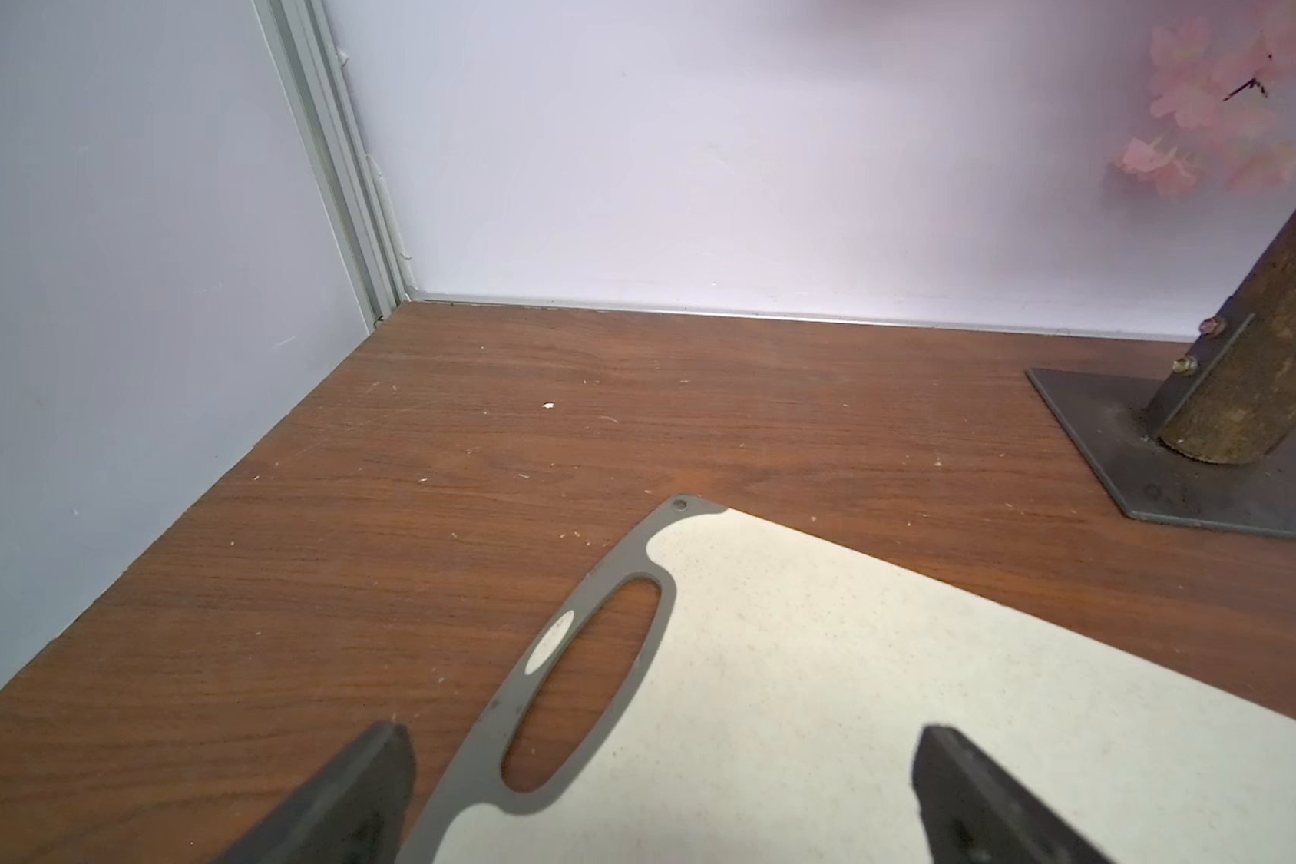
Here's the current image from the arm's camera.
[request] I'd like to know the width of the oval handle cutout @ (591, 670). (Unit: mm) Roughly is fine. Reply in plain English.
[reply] Approximately 25 mm.
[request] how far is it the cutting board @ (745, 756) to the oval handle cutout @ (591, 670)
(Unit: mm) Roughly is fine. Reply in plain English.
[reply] Around 63 mm, point to point.
